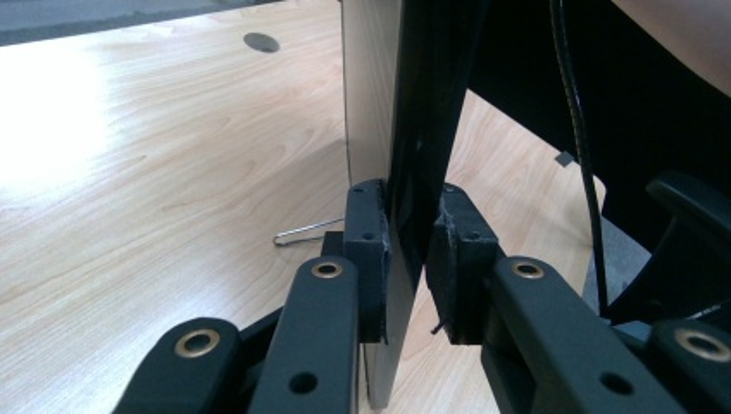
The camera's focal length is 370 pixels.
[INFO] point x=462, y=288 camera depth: 0.081 m
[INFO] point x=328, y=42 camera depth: 0.584 m
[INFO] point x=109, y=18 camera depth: 1.475 m
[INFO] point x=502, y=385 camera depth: 0.070 m
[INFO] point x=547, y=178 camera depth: 0.548 m
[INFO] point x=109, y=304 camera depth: 0.247 m
